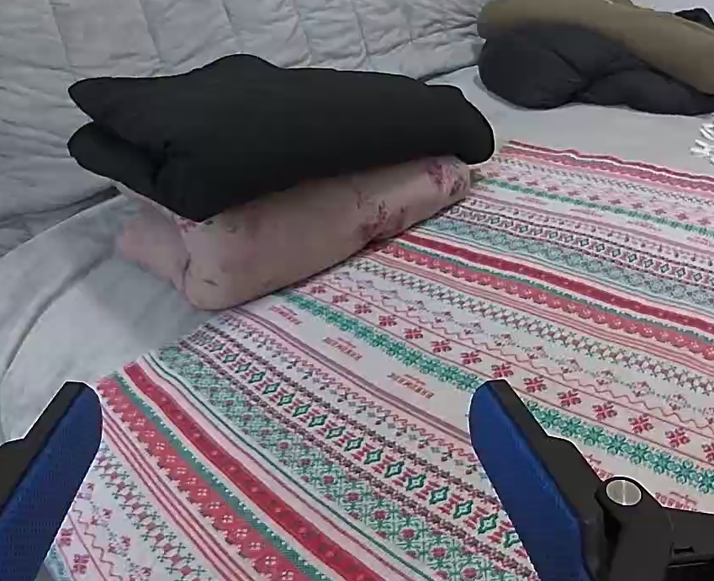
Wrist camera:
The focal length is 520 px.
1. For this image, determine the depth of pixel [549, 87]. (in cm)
84.0 centimeters
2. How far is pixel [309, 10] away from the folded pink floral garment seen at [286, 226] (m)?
0.576 meters
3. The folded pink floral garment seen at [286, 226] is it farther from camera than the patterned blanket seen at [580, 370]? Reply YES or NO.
YES
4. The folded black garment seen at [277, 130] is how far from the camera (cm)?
39.7 centimeters
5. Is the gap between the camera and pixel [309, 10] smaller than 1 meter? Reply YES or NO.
YES
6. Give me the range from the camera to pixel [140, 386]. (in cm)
40.6 centimeters
